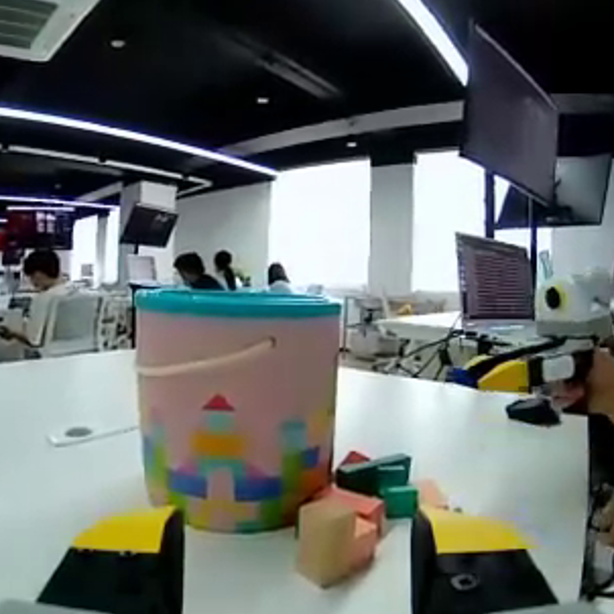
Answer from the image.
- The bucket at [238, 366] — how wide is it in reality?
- Approximately 17.2 cm
